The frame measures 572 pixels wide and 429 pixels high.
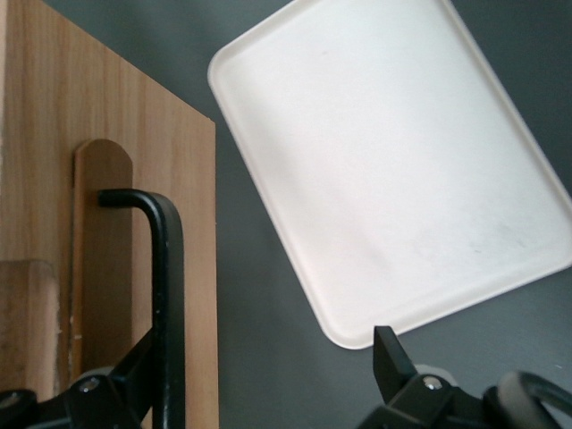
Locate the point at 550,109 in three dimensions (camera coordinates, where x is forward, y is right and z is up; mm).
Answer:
(335, 256, 104)

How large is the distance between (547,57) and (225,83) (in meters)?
0.347

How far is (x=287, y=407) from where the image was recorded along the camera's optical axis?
394mm

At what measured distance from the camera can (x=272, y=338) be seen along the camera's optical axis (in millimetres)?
402

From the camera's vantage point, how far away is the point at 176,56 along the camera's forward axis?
0.448m

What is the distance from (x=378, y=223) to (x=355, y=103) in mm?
137

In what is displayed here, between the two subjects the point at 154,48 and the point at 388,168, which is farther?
the point at 154,48

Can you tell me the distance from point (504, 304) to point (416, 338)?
0.092 meters

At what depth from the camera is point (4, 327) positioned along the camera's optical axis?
0.422 ft

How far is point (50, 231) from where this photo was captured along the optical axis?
13.1 cm

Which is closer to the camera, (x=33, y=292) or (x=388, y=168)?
(x=33, y=292)

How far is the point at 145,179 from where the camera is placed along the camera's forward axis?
0.605ft

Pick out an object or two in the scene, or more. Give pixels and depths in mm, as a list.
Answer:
- long black bar handle (165, 295): 129 mm

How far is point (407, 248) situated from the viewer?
365mm

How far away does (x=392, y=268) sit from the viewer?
1.210ft

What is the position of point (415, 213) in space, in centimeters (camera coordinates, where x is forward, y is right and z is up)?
(36.5, 13.3, 0.2)

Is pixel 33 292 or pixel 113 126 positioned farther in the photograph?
pixel 113 126

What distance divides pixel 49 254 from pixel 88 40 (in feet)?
0.326
